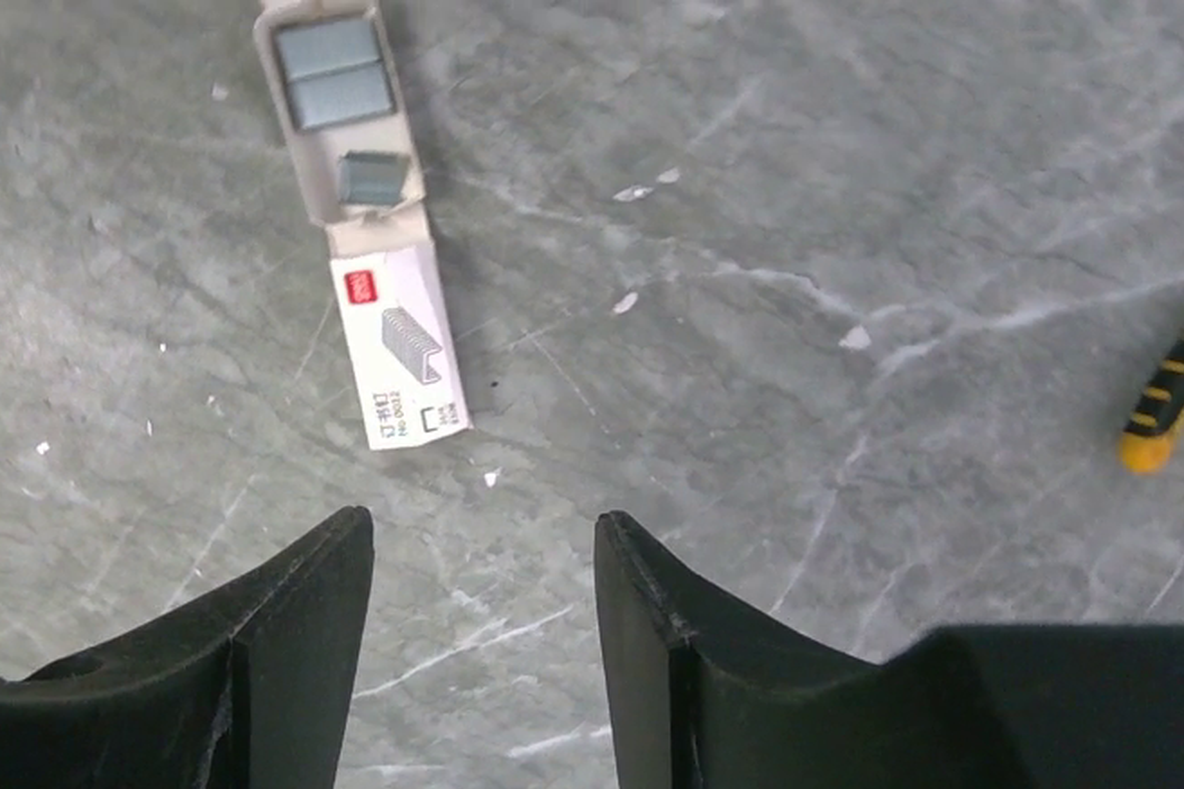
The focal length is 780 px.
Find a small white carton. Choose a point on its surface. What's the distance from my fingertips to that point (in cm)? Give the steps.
Where the fingertips would meet: pixel (483, 527), depth ≈ 14.9 cm
Small white carton: pixel (321, 40), depth ≈ 21.1 cm
Forward = object depth - fingertip depth = 21.1 - 14.9 = 6.2 cm
Right of the fingertips ≈ -4.6 cm
Down from the fingertips ≈ -12.4 cm
Straight-line distance = √(forward² + right² + down²) = √(6.2² + (-4.6)² + (-12.4)²) = 14.6 cm
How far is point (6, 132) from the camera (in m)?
0.21
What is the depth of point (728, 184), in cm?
23.2
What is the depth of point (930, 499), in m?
0.26
